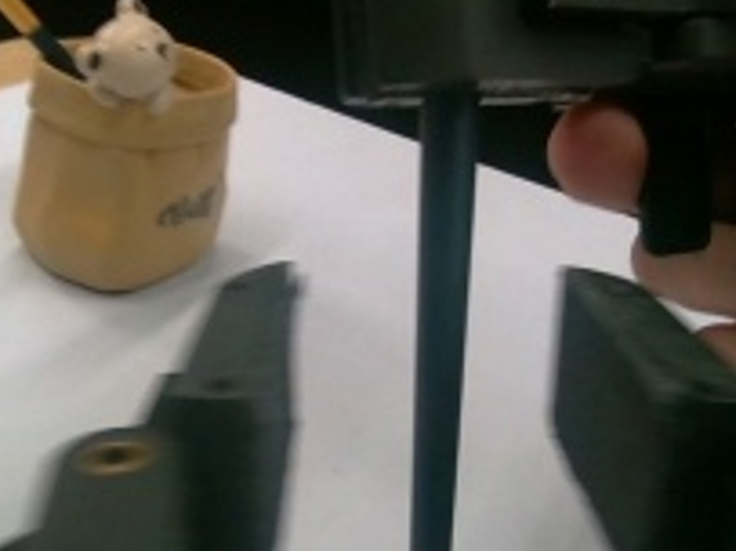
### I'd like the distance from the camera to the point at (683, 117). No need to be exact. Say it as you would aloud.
Fifteen centimetres.

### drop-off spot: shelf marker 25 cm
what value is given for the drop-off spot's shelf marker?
25 cm

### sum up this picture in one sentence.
a close view past a dark gripper's open jaws shows a thin dark rod, some fingertips and a tan container on a white surface.

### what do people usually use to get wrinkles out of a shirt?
an iron or a steamer

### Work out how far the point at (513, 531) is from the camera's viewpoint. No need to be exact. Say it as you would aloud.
Twenty-four centimetres.

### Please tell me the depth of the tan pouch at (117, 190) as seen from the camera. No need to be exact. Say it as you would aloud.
Twenty-eight centimetres.

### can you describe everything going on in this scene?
two dark gripper jaws are open over a white surface, with a dark upright rod between them and part of a hand holding a dark device at the upper right. a tan pouch-like holder with a small pale animal figure at its rim sits at the upper left. the background behind the white surface is mostly black.

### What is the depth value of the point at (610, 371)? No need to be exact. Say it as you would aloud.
Nine centimetres.

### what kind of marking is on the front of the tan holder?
dark, blurry lettering

